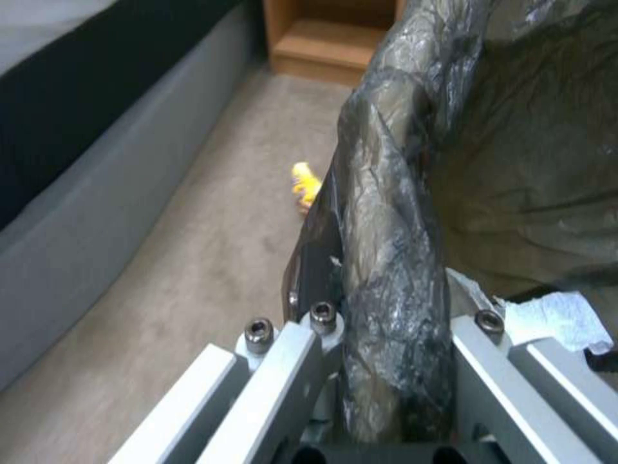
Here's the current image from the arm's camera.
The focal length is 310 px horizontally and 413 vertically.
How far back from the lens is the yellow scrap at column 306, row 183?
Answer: Approximately 0.726 metres.
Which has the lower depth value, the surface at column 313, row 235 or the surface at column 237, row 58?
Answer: The surface at column 313, row 235 is the nearer one.
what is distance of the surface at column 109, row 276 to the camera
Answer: Its depth is about 0.631 metres.
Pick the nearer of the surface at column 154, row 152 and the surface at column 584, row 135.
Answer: Looks like the surface at column 584, row 135.
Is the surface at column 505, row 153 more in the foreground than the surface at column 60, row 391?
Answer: Yes
